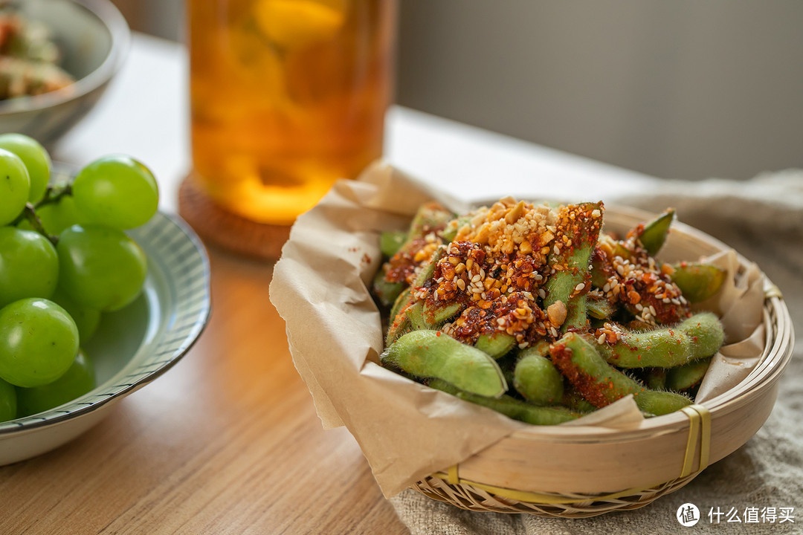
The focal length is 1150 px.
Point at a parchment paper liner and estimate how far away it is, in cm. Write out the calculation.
Pixel: (407, 404)
Edge pixels: (279, 312), (749, 372)
Span in the image = √((749 − 279)² + (372 − 312)²) = 474 px
Real span ≈ 17.1 cm
Depth = focal length × real span ÷ span in the image = 1150 × 17.1 ÷ 474 = 41.5 cm
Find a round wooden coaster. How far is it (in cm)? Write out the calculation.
Pixel: (229, 225)
Edge pixels: (178, 199), (281, 253)
Span in the image = √((281 − 178)² + (253 − 199)²) = 116 px
Real span ≈ 6.1 cm
Depth = focal length × real span ÷ span in the image = 1150 × 6.1 ÷ 116 = 60.5 cm
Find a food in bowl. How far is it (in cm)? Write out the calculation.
Pixel: (546, 310)
Edge pixels: (372, 286), (722, 336)
Span in the image = √((722 − 372)² + (336 − 286)²) = 354 px
Real span ≈ 12.9 cm
Depth = focal length × real span ÷ span in the image = 1150 × 12.9 ÷ 354 = 41.9 cm
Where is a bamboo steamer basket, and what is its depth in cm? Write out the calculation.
Pixel: (622, 455)
Edge pixels: (471, 509), (789, 330)
Span in the image = √((789 − 471)² + (509 − 330)²) = 365 px
Real span ≈ 12.3 cm
Depth = focal length × real span ÷ span in the image = 1150 × 12.3 ÷ 365 = 38.8 cm
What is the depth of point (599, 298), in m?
0.430
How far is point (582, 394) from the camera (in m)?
0.399
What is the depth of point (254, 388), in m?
0.502
